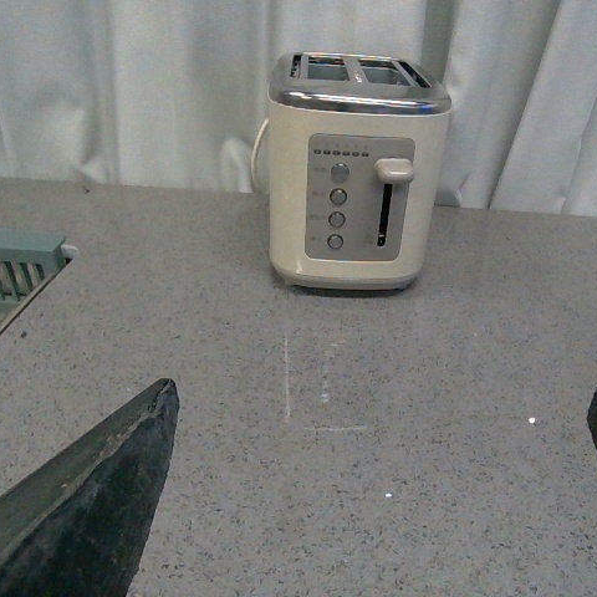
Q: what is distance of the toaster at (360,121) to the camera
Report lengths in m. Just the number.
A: 0.388
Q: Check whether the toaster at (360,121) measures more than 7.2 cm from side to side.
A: Yes.
